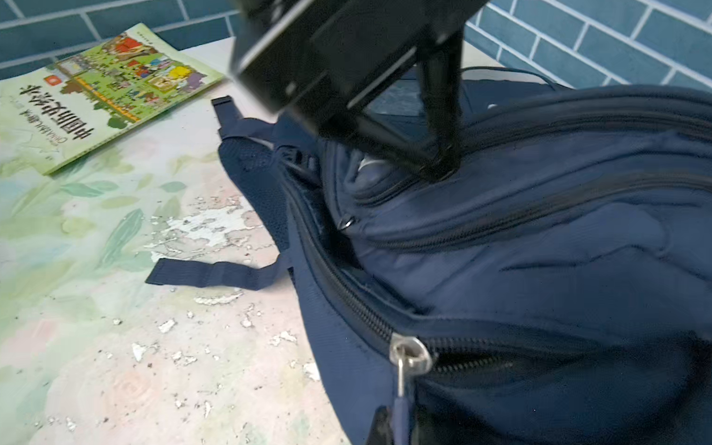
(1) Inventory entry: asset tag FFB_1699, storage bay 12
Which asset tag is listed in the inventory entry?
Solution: FFB_1699
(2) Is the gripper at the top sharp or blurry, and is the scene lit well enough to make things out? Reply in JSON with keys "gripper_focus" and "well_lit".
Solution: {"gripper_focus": "blurry", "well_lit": true}
(3) Need depth of the nearby book at pixel (101, 89) from the camera. Give it in centimeters. Return JSON.
Solution: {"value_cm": 48.4}
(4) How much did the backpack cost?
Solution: The photo can't tell me that.
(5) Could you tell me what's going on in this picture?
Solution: A black robotic or hand-held gripper hovers over a navy blue backpack lying on a worn, floral-patterned surface, with a colourful book by a blue tiled wall behind it.
